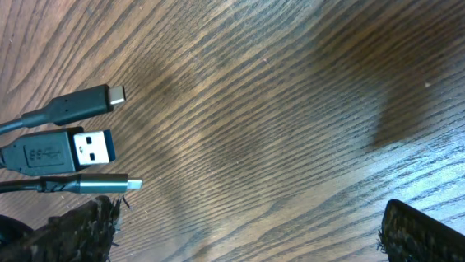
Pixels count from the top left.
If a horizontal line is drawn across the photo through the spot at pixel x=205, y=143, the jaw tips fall below it.
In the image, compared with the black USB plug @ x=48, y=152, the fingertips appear lower.
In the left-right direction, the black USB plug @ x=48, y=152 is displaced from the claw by 9.3 cm to the left.
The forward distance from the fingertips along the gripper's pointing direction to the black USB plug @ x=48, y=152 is 2.9 cm.
